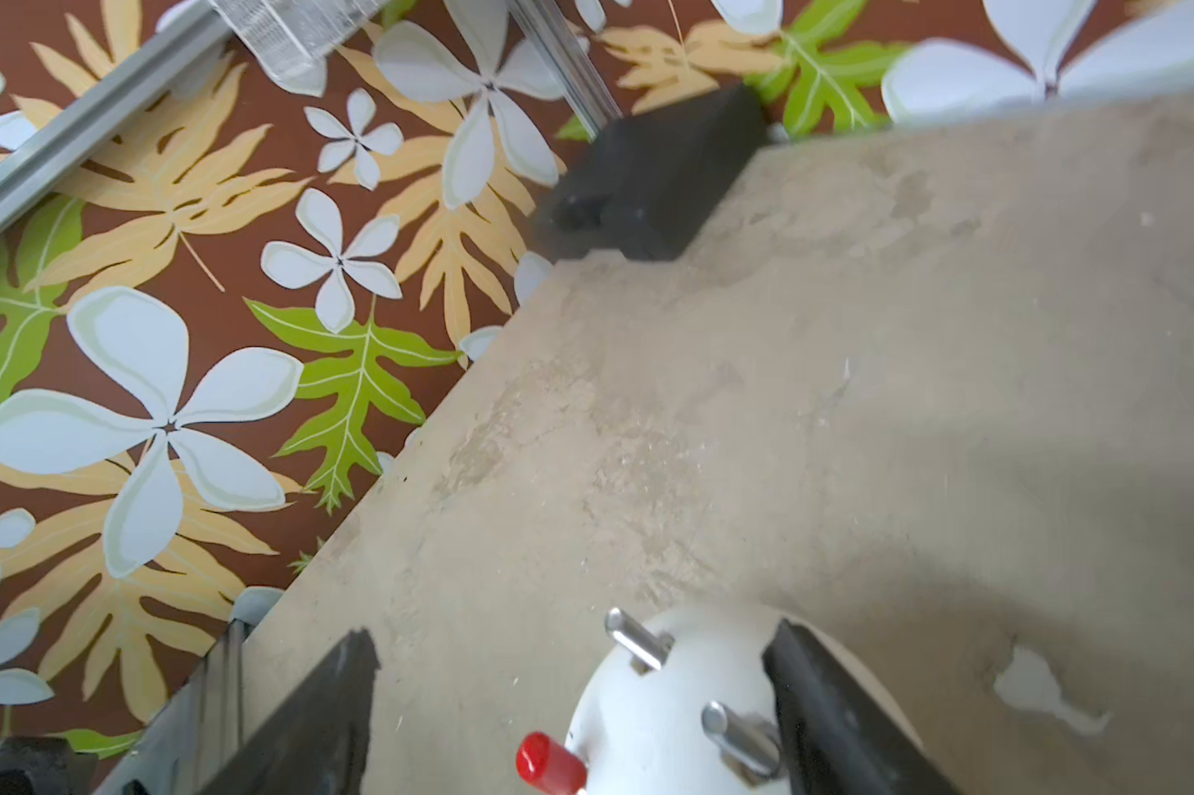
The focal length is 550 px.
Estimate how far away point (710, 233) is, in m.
0.52
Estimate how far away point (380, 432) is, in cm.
68.2
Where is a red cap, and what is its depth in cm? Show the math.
Position in the image: (553, 770)
Opposite edges: (519, 747), (580, 789)
Span in the image = sqrt((580 - 519)^2 + (789 - 747)^2) = 74 px
Physical span ≈ 2.1 cm
Distance = focal length * physical span / span in the image = 550 * 2.1 / 74 = 15.6 cm
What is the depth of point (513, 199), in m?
0.72
